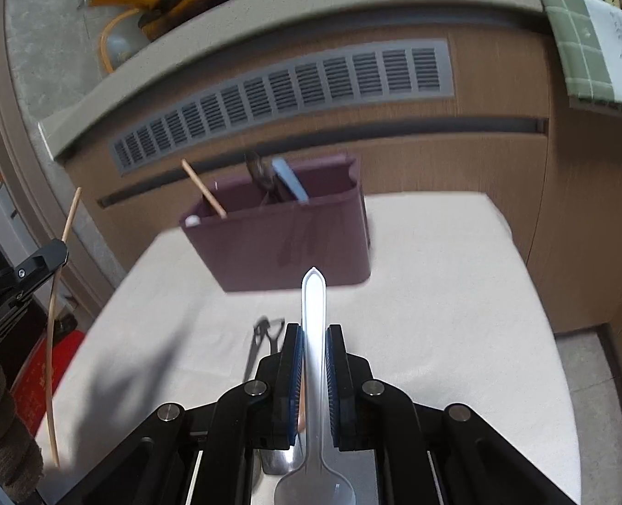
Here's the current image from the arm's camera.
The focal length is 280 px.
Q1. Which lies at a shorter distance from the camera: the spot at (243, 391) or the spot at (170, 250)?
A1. spot at (243, 391)

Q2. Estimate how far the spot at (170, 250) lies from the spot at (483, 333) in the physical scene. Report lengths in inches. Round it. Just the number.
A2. 18

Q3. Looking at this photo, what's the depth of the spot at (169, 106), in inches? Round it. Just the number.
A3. 14

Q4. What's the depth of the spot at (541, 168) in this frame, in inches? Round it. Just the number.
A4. 12

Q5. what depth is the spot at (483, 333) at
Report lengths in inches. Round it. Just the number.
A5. 8

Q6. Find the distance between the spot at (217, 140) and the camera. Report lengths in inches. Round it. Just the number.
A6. 15

